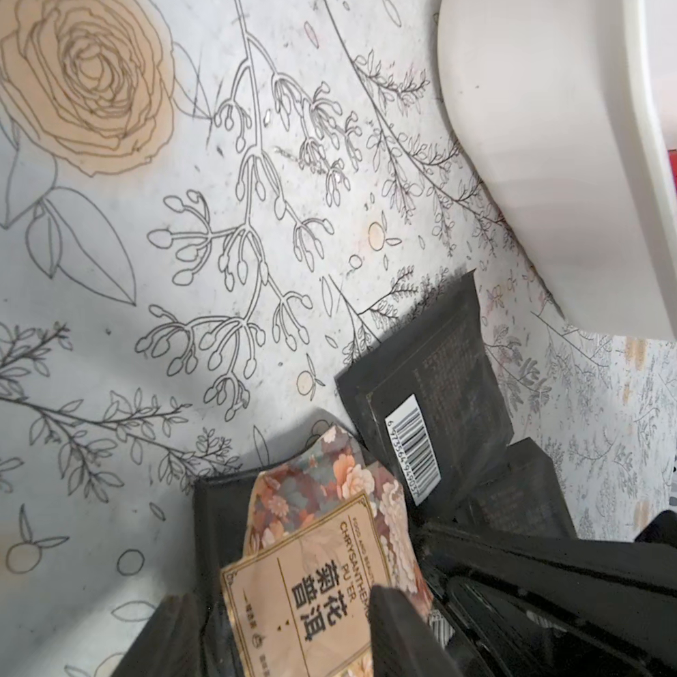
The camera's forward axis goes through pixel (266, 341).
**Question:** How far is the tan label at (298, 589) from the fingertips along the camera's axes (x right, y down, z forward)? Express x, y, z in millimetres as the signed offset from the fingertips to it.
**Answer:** (6, 8, 24)

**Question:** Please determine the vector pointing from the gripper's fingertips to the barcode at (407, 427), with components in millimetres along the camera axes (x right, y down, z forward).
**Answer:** (46, -25, 67)

